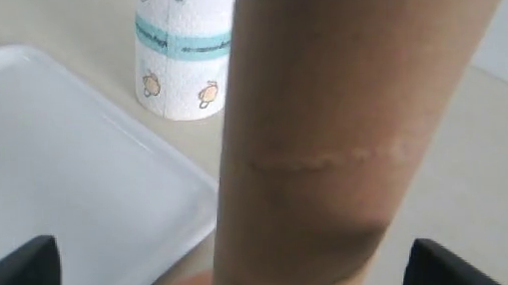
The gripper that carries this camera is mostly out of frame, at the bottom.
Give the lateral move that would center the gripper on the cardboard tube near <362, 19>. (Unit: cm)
Right 2.0 cm
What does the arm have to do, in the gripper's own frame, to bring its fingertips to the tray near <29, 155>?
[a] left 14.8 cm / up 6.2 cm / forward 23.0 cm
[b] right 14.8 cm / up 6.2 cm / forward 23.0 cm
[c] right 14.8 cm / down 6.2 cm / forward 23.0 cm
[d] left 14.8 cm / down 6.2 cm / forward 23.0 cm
d
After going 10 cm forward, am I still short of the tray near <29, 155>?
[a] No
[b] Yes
b
